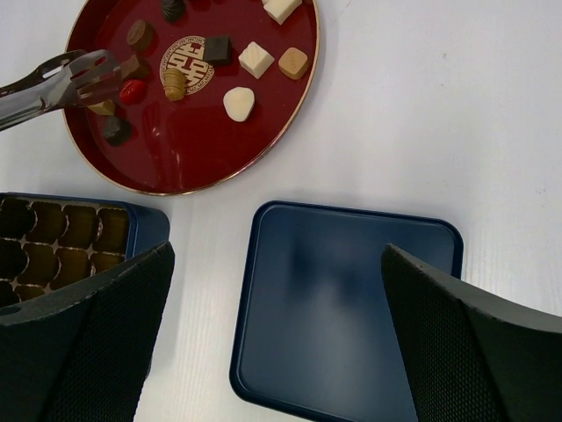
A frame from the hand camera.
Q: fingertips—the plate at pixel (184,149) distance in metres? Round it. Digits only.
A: 0.25
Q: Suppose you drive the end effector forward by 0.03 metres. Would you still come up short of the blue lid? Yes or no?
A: no
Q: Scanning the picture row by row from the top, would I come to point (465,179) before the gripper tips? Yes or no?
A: yes
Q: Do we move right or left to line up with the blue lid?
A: right
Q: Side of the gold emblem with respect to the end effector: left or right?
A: left
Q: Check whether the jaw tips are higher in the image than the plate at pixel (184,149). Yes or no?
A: no
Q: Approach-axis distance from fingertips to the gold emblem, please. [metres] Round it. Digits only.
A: 0.30
